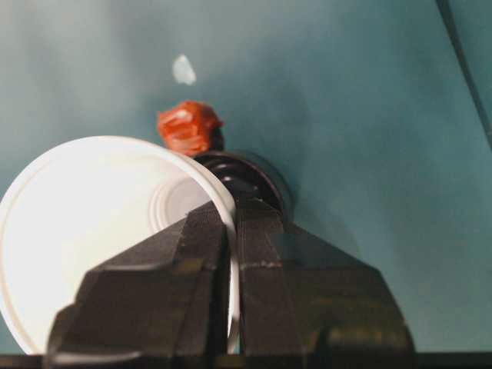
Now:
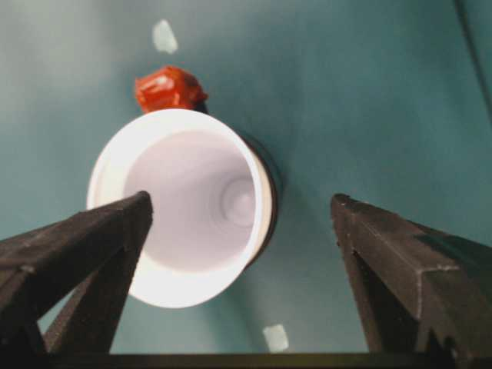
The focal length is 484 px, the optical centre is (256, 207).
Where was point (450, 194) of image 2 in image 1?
[449, 204]
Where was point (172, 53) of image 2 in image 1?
[190, 84]
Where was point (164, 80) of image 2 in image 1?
[183, 114]
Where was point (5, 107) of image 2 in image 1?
[43, 137]
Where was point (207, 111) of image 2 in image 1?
[222, 137]
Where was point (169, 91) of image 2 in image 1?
[188, 123]
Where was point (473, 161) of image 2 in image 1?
[469, 172]
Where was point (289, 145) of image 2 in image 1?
[298, 164]
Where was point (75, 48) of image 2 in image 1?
[103, 83]
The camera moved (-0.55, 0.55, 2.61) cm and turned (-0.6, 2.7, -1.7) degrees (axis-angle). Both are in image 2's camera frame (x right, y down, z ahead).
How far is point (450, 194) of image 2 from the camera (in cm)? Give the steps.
Match in image 1: (449, 204)
Lens distortion: small
Corrected for the turn = (449, 204) rotated by (0.6, -2.7, 1.7) degrees = (423, 204)
Disparity in x = 423 − 450 = -27 px
Pixels from centre = 423 − 256 = 167 px
Depth = (focal length × move right − pixels from centre × move ahead) ÷ disparity = (484 × (-0.55) − 167 × 2.61) ÷ (-27) = (-266.2 − 435.87) ÷ (-27) = -702.07 ÷ (-27) = 26.0 cm
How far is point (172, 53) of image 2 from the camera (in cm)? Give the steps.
Match in image 1: (190, 84)
Lens distortion: small
Corrected for the turn = (190, 84) rotated by (0.6, -2.7, 1.7) degrees = (170, 75)
Disparity in y = 75 − 53 = 22 px
Pixels from centre = 75 − 207 = -132 px
Depth = (focal length × move down − pixels from centre × move ahead) ÷ disparity = (484 × 0.55 − (-132) × 2.61) ÷ 22 = (266.2 − (-344.52)) ÷ 22 = 610.72 ÷ 22 = 27.8 cm
